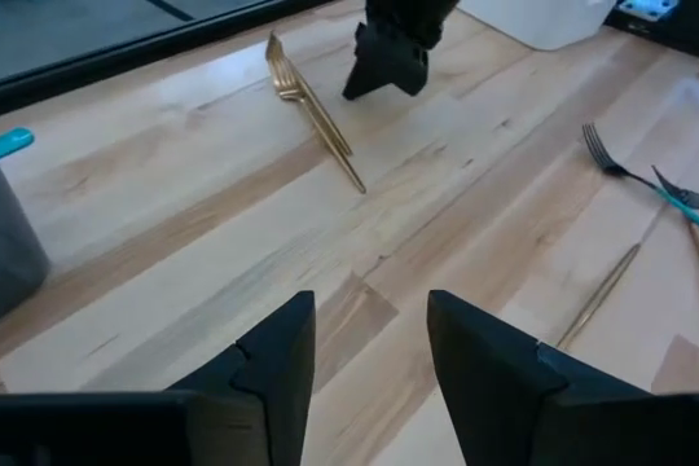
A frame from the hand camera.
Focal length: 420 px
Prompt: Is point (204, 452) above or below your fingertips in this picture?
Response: below

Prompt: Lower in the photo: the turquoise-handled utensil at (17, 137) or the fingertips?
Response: the fingertips

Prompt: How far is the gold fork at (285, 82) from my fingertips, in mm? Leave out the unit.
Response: 366

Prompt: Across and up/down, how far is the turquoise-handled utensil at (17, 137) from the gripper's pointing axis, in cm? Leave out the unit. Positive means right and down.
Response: (-18, -3)

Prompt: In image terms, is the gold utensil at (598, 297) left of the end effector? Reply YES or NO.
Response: NO

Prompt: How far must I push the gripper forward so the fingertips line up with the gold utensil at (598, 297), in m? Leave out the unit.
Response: 0.15

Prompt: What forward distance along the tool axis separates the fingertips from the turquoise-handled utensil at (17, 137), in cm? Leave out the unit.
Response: 13

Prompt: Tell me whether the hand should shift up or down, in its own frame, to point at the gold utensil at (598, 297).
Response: down

